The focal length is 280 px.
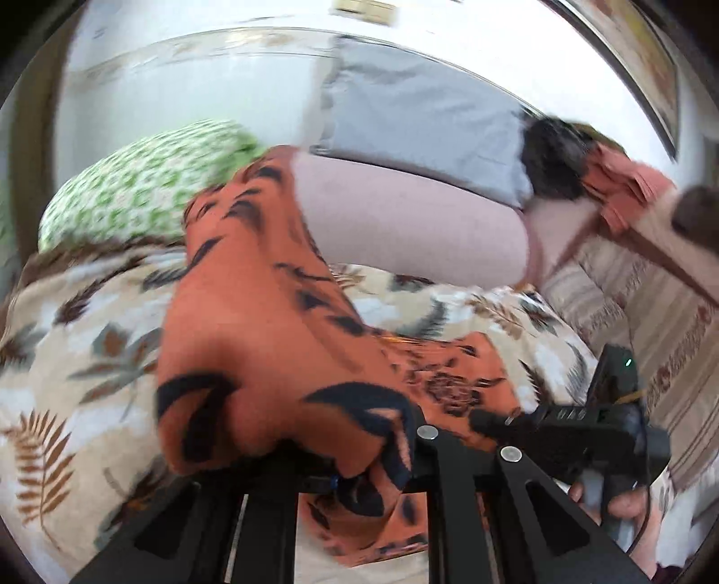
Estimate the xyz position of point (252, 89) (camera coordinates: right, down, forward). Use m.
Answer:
(-0.295, -0.608, 0.543)

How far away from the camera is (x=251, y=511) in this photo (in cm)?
4.6

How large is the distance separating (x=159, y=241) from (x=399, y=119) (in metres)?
0.59

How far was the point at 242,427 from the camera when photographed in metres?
0.06

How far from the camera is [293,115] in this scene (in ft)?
2.01

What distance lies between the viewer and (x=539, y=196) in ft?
2.39

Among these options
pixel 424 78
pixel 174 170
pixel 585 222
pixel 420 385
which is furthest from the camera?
pixel 585 222

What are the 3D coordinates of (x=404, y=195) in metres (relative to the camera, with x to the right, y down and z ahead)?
(0.101, -0.248, 0.566)

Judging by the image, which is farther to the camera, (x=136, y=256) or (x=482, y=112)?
(x=482, y=112)

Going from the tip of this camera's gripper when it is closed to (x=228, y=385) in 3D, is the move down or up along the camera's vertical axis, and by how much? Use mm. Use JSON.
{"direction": "up", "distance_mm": 18}

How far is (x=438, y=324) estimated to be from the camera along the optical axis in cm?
44.5

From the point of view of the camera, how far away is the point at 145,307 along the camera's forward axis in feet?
1.01

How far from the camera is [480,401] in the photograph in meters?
0.30

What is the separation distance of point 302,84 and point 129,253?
61.2 centimetres

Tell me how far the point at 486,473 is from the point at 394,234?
54.2 cm

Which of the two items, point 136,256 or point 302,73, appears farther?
point 302,73

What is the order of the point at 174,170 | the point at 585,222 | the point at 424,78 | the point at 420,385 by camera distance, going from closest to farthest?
the point at 420,385 < the point at 174,170 < the point at 424,78 < the point at 585,222

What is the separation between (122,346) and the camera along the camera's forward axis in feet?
0.81

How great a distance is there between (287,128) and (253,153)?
5.47 inches

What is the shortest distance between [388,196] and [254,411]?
1.873 ft

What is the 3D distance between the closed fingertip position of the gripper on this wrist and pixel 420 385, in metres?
0.20

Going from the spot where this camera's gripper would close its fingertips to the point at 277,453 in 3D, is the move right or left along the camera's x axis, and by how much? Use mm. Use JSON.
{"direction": "left", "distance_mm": 22}

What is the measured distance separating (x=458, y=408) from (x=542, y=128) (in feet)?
2.86

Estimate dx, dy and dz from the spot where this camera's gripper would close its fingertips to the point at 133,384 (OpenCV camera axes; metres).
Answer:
(-0.245, 0.050, 0.087)

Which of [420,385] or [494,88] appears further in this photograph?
[494,88]

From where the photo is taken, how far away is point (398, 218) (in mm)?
561

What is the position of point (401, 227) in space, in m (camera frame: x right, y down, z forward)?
(0.091, -0.169, 0.564)
